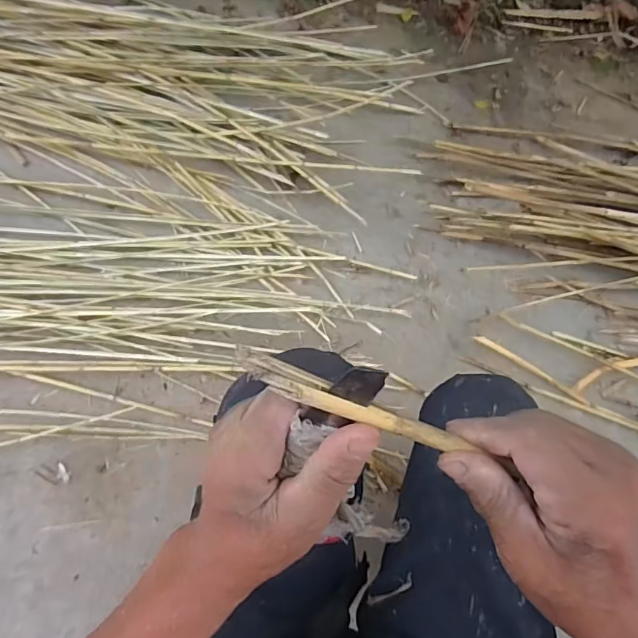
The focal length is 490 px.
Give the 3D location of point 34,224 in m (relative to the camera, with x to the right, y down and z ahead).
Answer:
(-0.572, -0.197, 1.071)

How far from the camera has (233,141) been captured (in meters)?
1.058

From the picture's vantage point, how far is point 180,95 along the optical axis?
3.582 feet

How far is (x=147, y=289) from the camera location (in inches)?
37.03

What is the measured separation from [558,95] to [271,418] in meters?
1.234

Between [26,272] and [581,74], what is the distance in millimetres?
1338

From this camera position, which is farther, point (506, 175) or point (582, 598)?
point (506, 175)

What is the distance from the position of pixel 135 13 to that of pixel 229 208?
0.567 m

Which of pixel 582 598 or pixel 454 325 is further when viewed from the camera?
pixel 454 325

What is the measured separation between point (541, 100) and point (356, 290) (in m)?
0.686

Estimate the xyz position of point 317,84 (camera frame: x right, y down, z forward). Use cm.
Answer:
(0.0, -55.2, 114.7)

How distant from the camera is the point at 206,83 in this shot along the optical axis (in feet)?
3.663

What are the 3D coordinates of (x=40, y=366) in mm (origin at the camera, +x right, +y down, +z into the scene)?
(-489, 82, 944)

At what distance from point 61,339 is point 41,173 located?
0.417 m

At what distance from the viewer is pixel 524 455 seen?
22.0 centimetres

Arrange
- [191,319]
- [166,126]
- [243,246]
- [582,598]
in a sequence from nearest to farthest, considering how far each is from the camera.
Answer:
1. [582,598]
2. [191,319]
3. [243,246]
4. [166,126]

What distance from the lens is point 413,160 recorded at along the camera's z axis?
42.12 inches

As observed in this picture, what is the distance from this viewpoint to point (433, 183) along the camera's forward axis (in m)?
1.051

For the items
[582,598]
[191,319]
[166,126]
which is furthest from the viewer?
[166,126]

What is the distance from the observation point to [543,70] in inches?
45.86

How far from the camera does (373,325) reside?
94.0cm

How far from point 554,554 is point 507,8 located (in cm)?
144.6

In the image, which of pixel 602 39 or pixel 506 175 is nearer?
pixel 506 175
